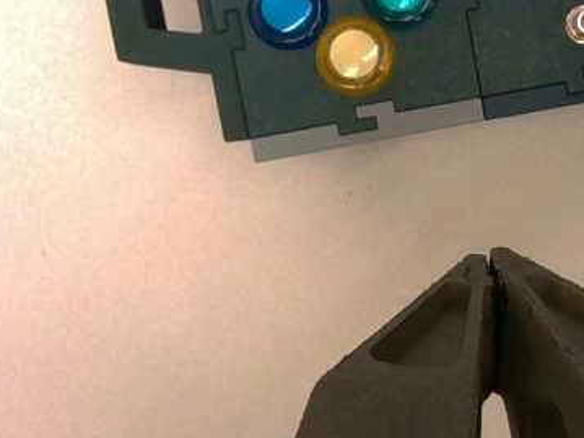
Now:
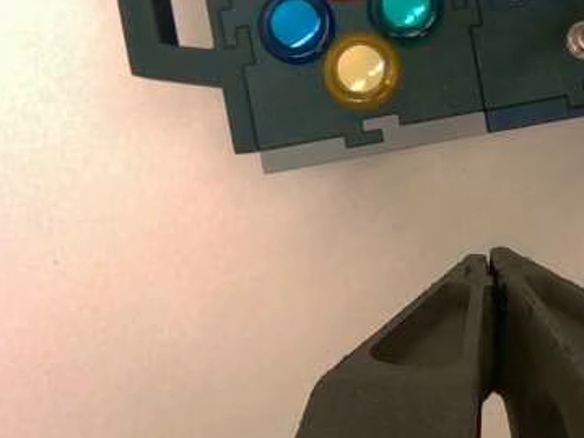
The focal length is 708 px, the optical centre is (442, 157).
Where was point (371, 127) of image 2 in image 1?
[365, 114]
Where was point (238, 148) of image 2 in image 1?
[228, 136]
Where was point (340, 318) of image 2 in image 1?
[335, 309]
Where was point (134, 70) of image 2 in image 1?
[121, 56]
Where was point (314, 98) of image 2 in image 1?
[306, 84]
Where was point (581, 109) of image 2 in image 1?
[581, 96]
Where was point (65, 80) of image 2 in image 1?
[52, 67]
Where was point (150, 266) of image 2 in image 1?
[140, 256]
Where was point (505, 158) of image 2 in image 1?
[502, 146]
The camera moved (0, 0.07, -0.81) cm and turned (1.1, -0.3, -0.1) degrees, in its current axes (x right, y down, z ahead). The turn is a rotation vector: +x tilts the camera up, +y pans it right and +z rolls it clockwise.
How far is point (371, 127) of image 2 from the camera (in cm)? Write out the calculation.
Same point in image 1: (365, 114)
Lens distortion: small
With the camera's turn undone = (365, 114) rotated by (-1.1, 0.3, 0.1) degrees = (369, 128)
Disparity in x = 369 − 371 = -2 px, too small to triangulate
Estimated depth ≈ 30.6 cm
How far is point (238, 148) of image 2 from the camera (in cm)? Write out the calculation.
Same point in image 1: (228, 136)
Lens distortion: small
With the camera's turn undone = (228, 136) rotated by (-1.1, 0.3, 0.1) degrees = (232, 149)
Disparity in x = 232 − 238 = -6 px, too small to triangulate
Estimated depth ≈ 30.4 cm
